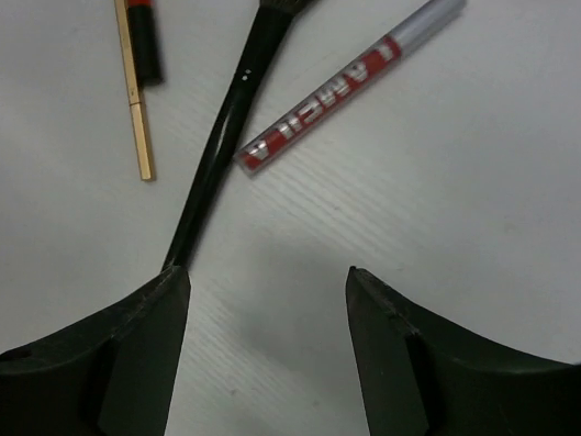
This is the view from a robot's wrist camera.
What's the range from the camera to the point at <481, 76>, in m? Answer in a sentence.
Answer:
I'd estimate 0.210 m.
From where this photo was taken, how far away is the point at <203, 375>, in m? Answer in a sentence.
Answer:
It's about 0.208 m away.
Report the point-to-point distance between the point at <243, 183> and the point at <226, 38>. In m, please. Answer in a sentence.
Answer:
That's roughly 0.076 m.
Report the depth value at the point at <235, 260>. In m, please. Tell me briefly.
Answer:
Somewhere near 0.211 m.
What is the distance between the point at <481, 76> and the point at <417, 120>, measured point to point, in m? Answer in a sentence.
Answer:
They're about 0.037 m apart.
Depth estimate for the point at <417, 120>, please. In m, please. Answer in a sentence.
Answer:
I'd say 0.210 m.
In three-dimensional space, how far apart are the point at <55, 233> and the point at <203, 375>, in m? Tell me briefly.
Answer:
Around 0.106 m, point to point.
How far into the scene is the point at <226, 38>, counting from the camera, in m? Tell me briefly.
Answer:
Depth: 0.219 m.
